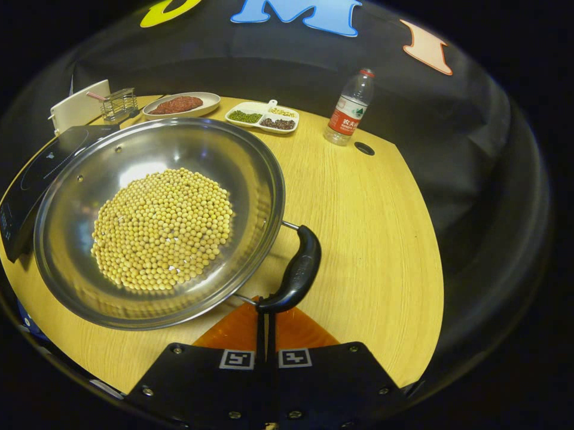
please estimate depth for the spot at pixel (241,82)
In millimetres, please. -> 439
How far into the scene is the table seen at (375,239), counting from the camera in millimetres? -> 254
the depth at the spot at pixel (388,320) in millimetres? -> 182
